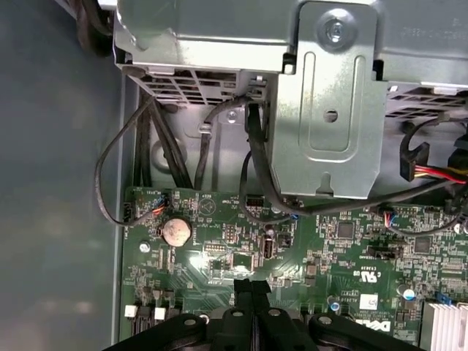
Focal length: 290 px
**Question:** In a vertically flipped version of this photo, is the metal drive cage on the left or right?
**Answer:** right

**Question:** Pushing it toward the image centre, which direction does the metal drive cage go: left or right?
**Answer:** left

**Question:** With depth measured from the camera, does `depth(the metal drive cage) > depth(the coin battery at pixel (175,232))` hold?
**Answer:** no

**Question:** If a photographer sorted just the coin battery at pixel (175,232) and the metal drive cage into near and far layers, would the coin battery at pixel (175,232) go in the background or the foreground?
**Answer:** the background

